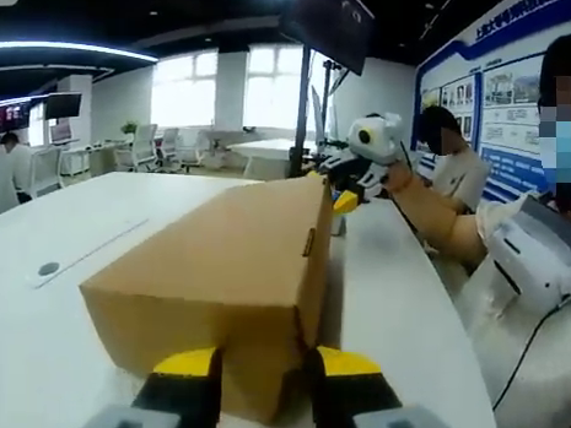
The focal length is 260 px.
What distance separates the small round grommet seen at (50, 269) from the camera, in centimetres? Return JSON.
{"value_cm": 26.3}
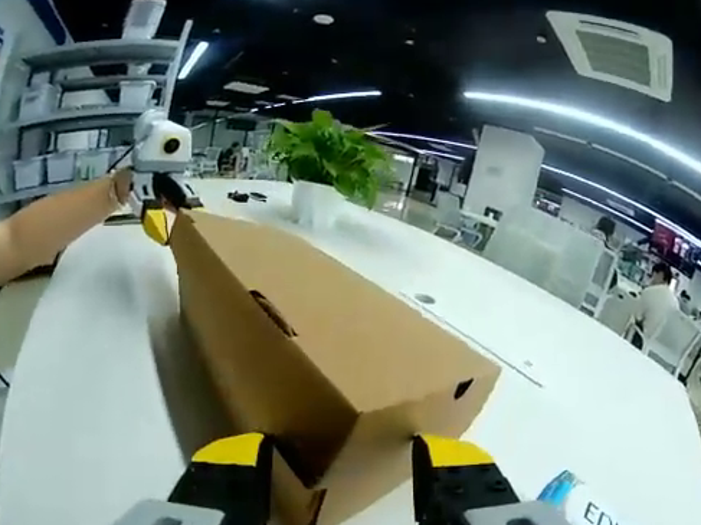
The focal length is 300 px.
What distance separates the spot at (444, 170) from the camera, in centimetres? Return JSON.
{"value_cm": 525.6}
